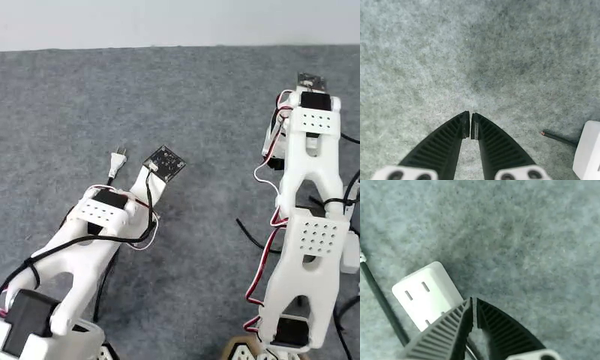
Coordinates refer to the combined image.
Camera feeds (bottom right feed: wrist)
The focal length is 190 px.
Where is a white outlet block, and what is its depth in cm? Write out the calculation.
Position in the image: (425, 294)
Endpoints: (405, 310), (450, 278)
Size in the image = √((450 - 405)² + (310 - 278)²) = 55 px
Real size ≈ 3.4 cm
Distance = focal length · real size / size in the image = 190 · 3.4 / 55 = 11.7 cm
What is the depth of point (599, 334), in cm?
13.4
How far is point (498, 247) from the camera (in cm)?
13.0
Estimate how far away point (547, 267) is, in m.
0.130
